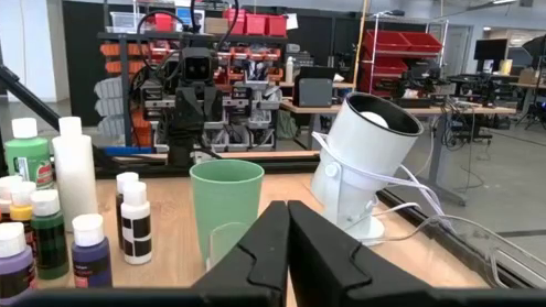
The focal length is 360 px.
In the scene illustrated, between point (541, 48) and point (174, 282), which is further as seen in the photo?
point (541, 48)

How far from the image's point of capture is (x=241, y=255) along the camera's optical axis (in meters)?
0.070

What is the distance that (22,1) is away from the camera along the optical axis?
3.754m

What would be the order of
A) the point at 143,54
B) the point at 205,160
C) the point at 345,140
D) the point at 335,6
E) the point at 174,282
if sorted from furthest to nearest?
the point at 335,6
the point at 143,54
the point at 205,160
the point at 345,140
the point at 174,282

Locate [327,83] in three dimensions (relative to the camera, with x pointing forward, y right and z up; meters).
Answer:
(2.312, 0.339, 0.448)

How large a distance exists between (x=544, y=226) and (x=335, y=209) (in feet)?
8.485

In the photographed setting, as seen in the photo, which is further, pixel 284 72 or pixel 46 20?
pixel 46 20

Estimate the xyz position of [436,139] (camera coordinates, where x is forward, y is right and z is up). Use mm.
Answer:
(2867, 1260, 111)

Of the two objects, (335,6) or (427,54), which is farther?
(335,6)

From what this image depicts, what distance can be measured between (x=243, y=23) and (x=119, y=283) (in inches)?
79.38

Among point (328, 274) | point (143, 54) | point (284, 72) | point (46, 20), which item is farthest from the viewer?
point (46, 20)

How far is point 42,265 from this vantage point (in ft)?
1.267

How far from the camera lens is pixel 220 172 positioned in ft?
1.468

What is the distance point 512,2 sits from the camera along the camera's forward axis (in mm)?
5016

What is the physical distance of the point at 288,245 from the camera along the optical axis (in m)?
0.078

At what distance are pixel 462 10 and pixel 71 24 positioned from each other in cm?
484.7

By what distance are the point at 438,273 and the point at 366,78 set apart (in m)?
3.425

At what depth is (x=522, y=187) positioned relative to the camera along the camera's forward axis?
10.357 ft

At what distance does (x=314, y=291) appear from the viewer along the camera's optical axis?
0.248 ft

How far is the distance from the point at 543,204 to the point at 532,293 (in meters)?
3.447

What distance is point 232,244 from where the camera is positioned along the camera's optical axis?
40.9 centimetres

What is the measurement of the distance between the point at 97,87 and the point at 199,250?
229.5cm

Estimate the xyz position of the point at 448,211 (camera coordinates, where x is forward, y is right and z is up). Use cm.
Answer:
(258.8, 122.3, -41.0)
